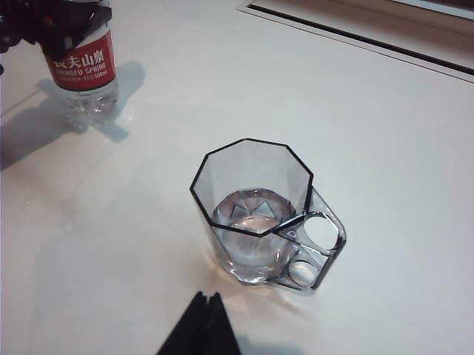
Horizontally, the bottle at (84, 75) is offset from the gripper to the left.
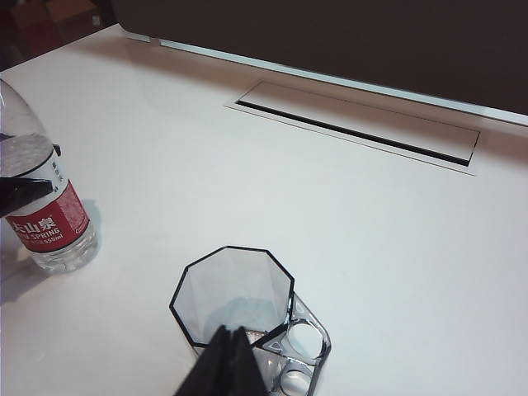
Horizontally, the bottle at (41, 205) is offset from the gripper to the left.
